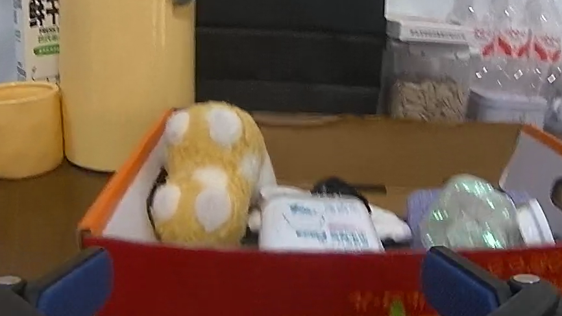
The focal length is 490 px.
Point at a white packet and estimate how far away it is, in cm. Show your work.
Position in the image: (317, 227)
Endpoints: (261, 222), (374, 225)
Size in pixels = sqrt((374 - 261)^2 + (225 - 222)^2) = 113 px
Physical size ≈ 5.9 cm
Depth = focal length * physical size / size in pixels = 490 * 5.9 / 113 = 25.6 cm
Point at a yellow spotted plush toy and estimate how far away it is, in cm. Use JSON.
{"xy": [209, 182], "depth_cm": 27.3}
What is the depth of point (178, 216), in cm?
26.1
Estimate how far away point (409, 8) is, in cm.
67.7
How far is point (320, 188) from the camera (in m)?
0.34
